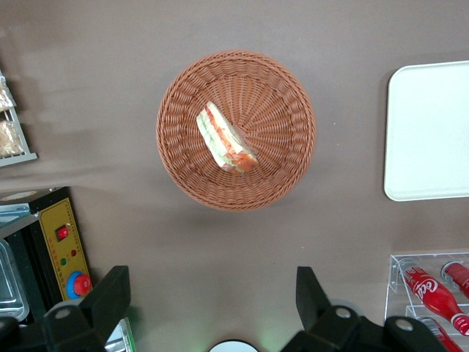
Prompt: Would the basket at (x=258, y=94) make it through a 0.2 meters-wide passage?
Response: no

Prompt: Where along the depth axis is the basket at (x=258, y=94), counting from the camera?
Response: About 54.1 centimeters.

